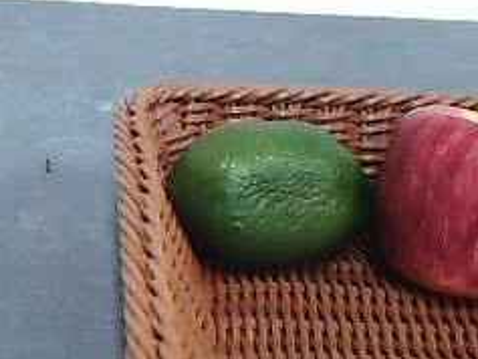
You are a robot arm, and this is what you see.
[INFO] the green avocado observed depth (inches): 13.4
